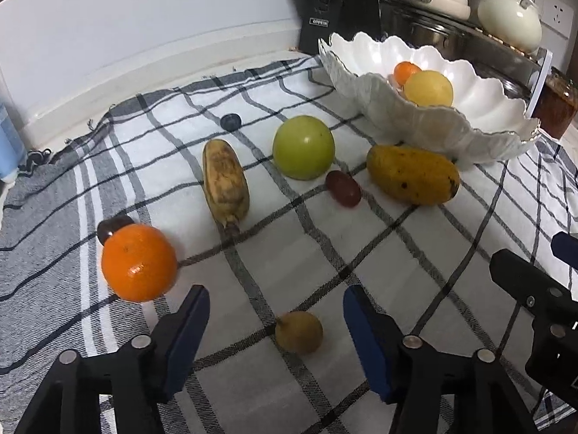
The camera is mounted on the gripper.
**To tow the yellow round fruit located at 426,88 further from the centre of the photo, which side of it should the rope be tied to, right or left?**
right

**In a mirrored, selfie-style preview of this shot, which way from the yellow round fruit located at 426,88 is the green apple: right or left?**
right

**Sorting the black knife block located at 350,11 and the yellow round fruit located at 426,88 by pixel row counted from the top, smallest first, which ends up first in the list: the black knife block located at 350,11 or the yellow round fruit located at 426,88?**
the black knife block

**Suppose someone insists the black knife block located at 350,11 is not closer to the camera than the green apple. Are they right or wrong?**
right

